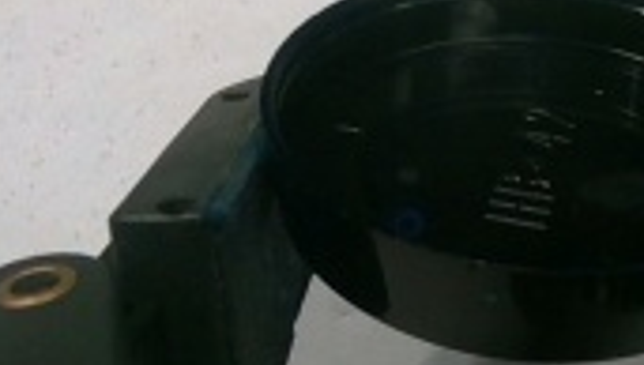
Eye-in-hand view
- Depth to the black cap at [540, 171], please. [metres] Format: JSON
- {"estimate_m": 0.10}
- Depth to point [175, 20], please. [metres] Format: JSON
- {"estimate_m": 0.17}
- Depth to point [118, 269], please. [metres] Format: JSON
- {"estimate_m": 0.08}
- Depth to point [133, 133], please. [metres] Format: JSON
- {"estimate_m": 0.16}
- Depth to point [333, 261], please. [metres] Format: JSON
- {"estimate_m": 0.08}
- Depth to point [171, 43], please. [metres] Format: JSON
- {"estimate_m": 0.17}
